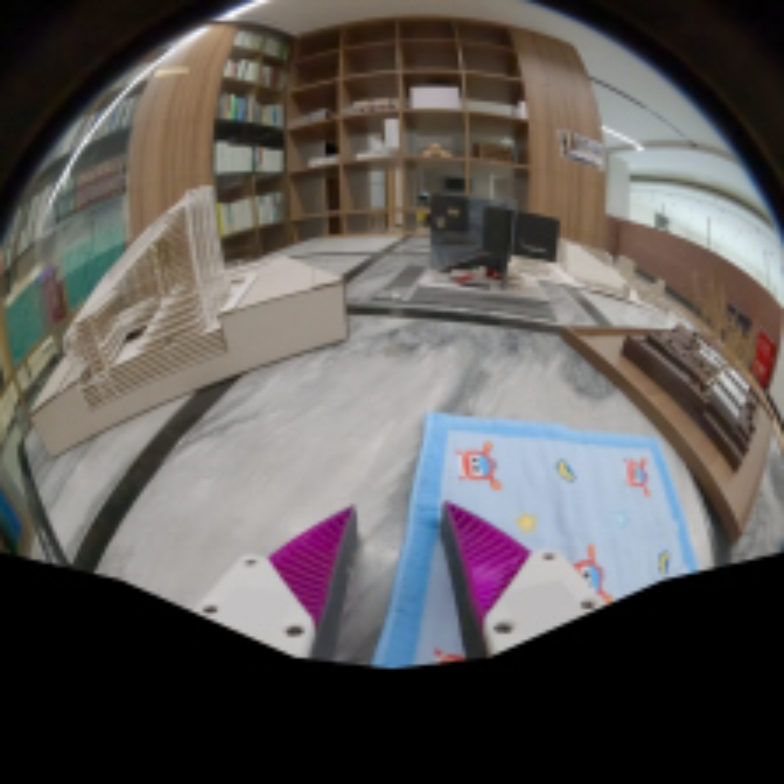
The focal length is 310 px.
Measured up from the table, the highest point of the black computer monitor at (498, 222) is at 183 millimeters.
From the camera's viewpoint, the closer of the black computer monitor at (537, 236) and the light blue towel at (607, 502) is the light blue towel.
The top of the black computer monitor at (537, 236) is 177 millimeters above the table.
